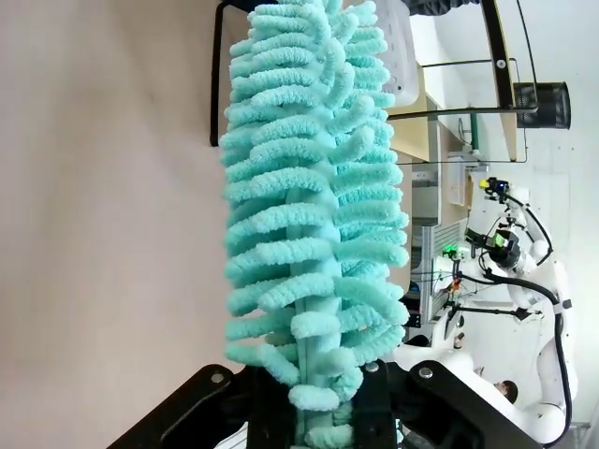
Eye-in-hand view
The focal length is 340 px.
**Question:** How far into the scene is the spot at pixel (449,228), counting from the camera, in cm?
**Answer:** 254.5

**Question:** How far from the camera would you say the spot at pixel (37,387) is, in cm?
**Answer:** 23.4

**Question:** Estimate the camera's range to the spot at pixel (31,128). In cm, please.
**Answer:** 23.0

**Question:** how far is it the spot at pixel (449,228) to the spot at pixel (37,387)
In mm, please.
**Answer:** 2721

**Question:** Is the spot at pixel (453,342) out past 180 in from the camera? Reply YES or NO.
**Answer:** NO

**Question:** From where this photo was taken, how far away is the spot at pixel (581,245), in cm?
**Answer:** 296.5

